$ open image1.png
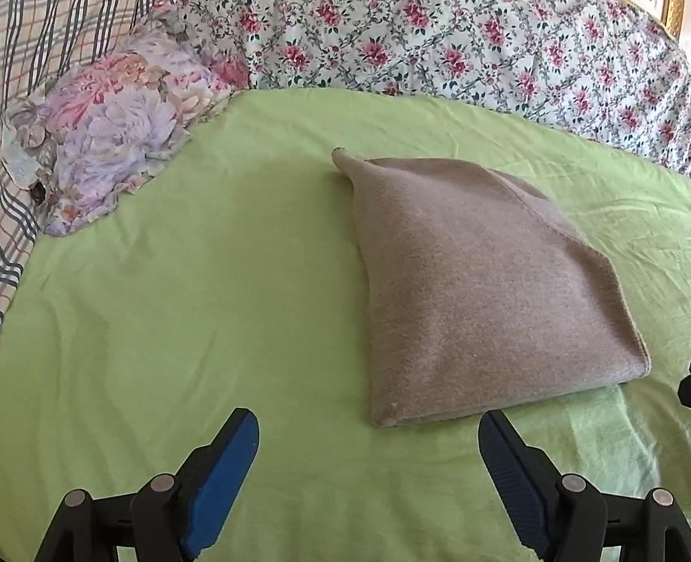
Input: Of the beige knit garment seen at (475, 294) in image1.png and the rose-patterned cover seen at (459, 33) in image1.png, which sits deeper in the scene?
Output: The rose-patterned cover is more distant.
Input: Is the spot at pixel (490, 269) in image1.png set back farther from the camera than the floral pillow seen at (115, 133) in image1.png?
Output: No.
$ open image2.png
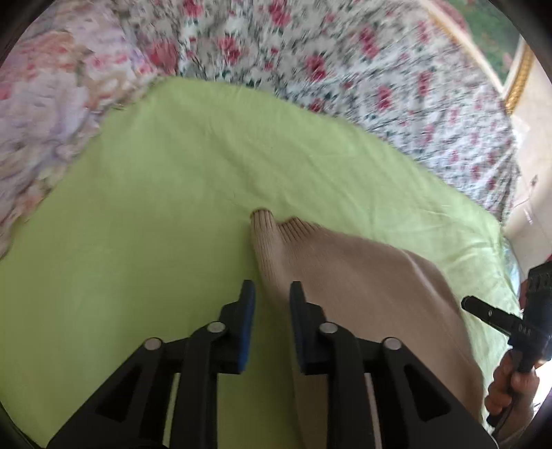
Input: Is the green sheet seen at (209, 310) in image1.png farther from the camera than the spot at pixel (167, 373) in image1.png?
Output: Yes.
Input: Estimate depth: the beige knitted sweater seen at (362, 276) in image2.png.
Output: 177 mm from the camera.
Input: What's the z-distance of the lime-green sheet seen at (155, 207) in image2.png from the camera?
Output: That's 182 mm.
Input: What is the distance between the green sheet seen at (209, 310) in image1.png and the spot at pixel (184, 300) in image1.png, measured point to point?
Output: Looks like 28 mm.
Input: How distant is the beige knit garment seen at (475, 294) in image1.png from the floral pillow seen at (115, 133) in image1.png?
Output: They're about 499 mm apart.
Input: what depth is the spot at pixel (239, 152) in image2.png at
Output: Close to 253 mm.
